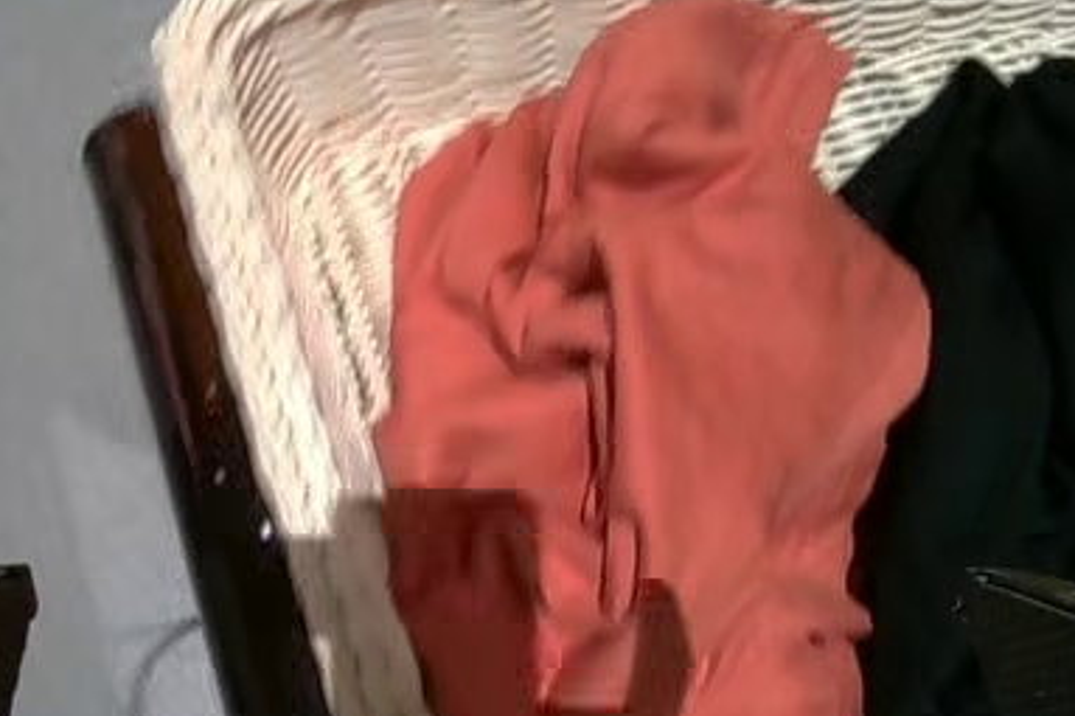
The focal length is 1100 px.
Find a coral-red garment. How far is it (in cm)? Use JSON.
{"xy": [649, 374], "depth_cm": 23.5}
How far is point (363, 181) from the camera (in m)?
0.31
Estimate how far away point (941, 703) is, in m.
0.27
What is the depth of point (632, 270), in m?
0.24
